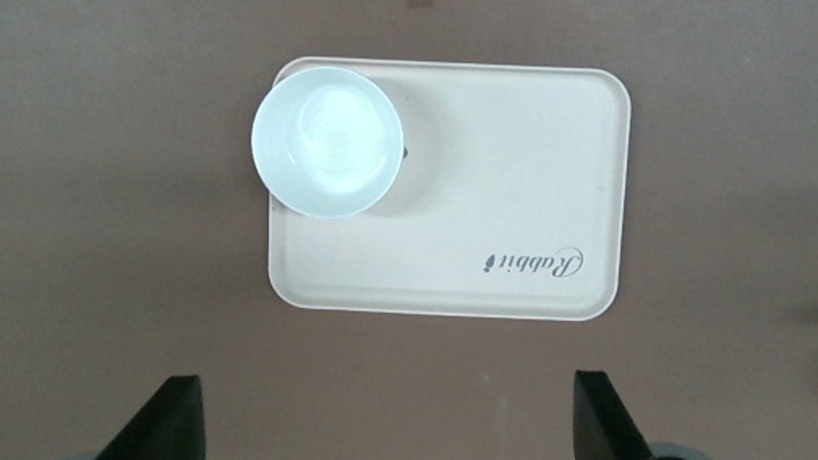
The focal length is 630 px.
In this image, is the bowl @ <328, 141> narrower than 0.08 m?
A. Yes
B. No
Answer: B
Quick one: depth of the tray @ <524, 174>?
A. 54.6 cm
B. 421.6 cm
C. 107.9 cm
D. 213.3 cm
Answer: A
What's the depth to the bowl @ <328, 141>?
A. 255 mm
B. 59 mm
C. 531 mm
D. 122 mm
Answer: C
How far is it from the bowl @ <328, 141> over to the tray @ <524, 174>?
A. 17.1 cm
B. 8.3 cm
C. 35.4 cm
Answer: A
